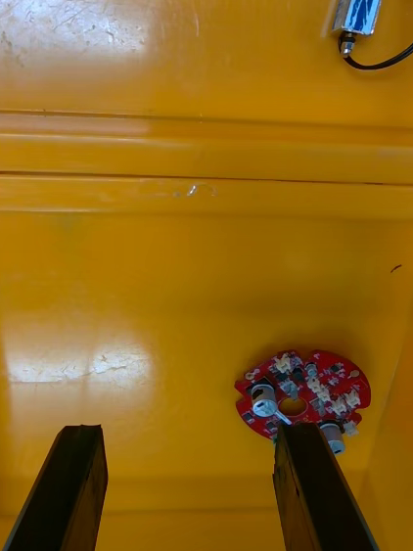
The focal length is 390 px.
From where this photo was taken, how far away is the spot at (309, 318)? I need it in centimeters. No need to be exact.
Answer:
26cm.
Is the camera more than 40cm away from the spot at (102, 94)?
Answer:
No.
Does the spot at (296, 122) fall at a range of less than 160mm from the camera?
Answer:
No.
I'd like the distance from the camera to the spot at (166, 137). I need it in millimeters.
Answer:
146mm.
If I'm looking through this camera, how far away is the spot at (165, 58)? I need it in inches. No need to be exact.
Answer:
7in.
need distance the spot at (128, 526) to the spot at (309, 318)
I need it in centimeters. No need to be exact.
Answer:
23cm.
